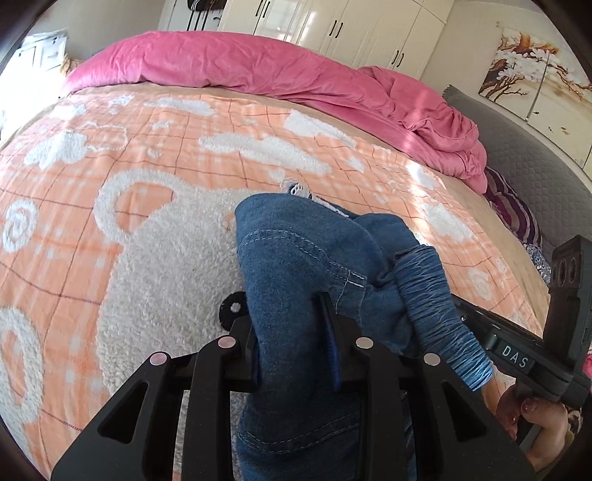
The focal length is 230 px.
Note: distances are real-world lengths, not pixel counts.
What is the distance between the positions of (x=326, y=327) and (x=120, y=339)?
0.369ft

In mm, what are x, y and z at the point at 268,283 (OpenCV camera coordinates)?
(-11, 17, 97)

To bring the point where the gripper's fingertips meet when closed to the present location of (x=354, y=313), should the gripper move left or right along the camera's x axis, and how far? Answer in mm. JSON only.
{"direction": "right", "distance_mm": 34}

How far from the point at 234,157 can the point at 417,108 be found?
0.716m

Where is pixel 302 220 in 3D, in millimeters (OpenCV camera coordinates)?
(5, -13, 126)

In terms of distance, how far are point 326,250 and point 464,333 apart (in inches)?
3.78

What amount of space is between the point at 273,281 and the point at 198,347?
0.061 m

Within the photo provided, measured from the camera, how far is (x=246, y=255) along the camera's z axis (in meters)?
0.109

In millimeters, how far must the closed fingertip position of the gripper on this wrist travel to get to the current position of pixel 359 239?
57

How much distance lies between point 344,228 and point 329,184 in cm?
15.1

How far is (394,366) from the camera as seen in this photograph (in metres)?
0.062

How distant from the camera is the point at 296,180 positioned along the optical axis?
25.4cm

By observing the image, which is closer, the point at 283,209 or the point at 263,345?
the point at 263,345

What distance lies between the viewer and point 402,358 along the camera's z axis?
0.070 m

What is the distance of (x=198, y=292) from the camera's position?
0.434 ft

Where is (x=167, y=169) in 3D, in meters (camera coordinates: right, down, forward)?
(-0.129, -0.075, 0.197)

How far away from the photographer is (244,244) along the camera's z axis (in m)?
0.114

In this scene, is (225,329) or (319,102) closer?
(225,329)

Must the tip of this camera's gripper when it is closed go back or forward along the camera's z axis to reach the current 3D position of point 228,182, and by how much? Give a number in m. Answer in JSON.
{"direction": "forward", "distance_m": 0.085}

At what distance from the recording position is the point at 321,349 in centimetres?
9.1

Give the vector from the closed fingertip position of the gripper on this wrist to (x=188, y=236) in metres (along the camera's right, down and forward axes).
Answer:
(-0.079, -0.040, 0.026)

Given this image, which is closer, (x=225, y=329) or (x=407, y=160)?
(x=225, y=329)

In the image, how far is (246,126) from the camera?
0.325 metres

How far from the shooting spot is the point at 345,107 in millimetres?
586

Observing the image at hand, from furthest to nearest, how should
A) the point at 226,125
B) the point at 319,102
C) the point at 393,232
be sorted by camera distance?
the point at 319,102 > the point at 226,125 > the point at 393,232

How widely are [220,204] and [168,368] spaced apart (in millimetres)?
153

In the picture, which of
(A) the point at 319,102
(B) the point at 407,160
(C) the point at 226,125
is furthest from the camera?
(A) the point at 319,102
